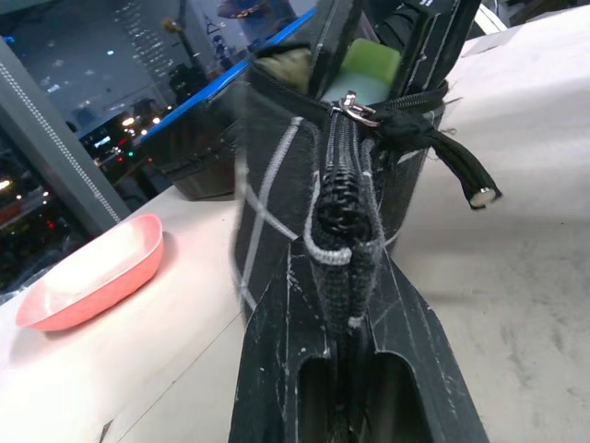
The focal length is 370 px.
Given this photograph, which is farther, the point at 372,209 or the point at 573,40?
the point at 573,40

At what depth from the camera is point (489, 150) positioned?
275mm

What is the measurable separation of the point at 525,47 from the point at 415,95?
1.484 ft

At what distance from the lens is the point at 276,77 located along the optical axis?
0.115 metres

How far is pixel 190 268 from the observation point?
0.342 m

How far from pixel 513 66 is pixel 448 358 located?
0.462m

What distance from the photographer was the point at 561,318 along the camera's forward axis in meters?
0.145

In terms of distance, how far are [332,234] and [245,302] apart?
0.343 ft

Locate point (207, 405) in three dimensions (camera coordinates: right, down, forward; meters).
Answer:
(-0.046, 0.096, 0.189)

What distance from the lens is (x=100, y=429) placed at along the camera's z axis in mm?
209

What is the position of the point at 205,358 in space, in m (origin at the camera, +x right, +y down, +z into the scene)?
(-0.055, 0.084, 0.222)

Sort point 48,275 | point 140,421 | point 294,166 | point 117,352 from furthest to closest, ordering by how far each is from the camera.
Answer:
1. point 48,275
2. point 117,352
3. point 140,421
4. point 294,166

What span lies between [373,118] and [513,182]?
180 millimetres

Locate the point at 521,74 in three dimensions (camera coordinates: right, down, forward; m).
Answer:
(0.241, -0.158, 0.380)

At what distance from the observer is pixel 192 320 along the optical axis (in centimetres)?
26.4

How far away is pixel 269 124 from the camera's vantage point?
0.384 ft

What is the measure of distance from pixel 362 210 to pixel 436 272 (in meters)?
0.151

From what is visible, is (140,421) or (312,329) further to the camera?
(140,421)

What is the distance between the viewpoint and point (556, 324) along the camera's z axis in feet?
0.471

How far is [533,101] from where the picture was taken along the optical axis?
31.4 centimetres

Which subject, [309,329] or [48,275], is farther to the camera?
[48,275]

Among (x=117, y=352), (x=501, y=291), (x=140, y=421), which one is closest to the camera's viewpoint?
(x=501, y=291)

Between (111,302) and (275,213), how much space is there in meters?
0.270
